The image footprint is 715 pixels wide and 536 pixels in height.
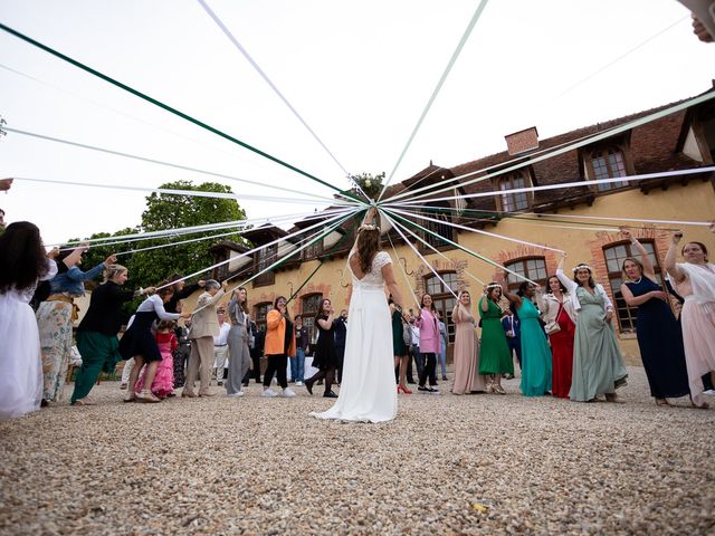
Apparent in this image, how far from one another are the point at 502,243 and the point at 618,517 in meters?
11.9

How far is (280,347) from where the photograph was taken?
6.11m

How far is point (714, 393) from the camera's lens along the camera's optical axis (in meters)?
5.14

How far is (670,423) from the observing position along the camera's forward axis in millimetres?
2957

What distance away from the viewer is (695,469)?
6.02ft

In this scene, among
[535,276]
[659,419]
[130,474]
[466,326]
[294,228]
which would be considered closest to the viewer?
[130,474]

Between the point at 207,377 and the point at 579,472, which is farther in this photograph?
the point at 207,377

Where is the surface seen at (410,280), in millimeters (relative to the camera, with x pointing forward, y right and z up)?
(14109, 2054, -497)

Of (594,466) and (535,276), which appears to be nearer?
(594,466)

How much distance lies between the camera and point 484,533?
1.37 meters

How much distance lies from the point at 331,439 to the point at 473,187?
13.9 m

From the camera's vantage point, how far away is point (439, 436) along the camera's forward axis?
2693mm

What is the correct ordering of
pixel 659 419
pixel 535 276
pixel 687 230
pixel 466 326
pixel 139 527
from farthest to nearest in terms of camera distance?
pixel 535 276 > pixel 687 230 > pixel 466 326 > pixel 659 419 > pixel 139 527

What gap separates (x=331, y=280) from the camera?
1595 cm

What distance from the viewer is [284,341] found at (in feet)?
20.3

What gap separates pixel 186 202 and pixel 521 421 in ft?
77.2

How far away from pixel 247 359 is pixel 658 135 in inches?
583

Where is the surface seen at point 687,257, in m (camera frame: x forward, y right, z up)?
(4.04, 3.66, 0.12)

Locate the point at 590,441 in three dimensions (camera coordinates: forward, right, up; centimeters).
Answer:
(244, 156, -116)

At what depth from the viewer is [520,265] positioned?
486 inches

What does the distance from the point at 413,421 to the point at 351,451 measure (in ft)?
3.74

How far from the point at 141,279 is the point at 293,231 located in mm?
10239

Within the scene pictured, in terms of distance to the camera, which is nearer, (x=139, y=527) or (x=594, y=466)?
(x=139, y=527)
